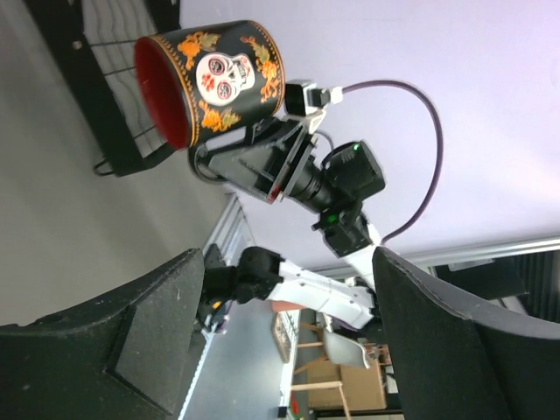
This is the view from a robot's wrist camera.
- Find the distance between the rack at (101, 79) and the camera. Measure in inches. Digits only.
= 15.1
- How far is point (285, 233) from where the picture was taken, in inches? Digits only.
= 37.6
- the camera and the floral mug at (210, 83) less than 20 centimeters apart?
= No.
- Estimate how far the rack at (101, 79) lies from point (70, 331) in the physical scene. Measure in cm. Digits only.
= 40.5
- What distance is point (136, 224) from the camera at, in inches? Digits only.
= 19.3
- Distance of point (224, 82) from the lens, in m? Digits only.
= 0.293
